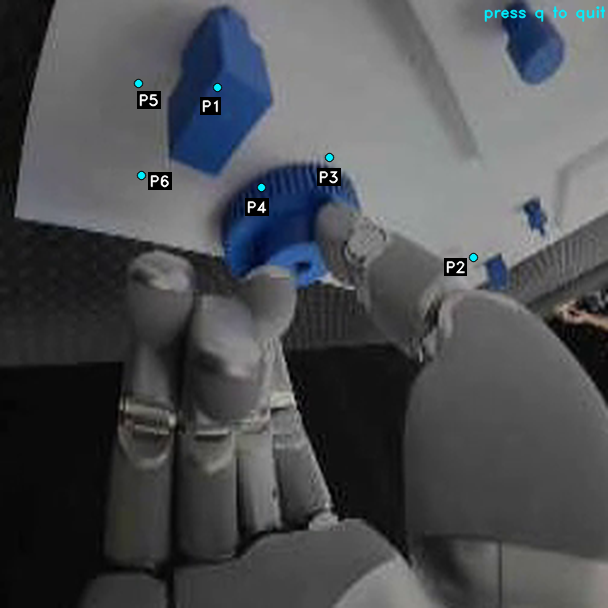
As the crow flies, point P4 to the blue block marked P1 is 0.063 m.
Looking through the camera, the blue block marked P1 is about 0.053 m away.
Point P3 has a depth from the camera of 0.119 m.
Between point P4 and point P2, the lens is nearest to point P4.
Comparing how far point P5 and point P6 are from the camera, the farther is point P6.
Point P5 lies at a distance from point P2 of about 0.267 m.
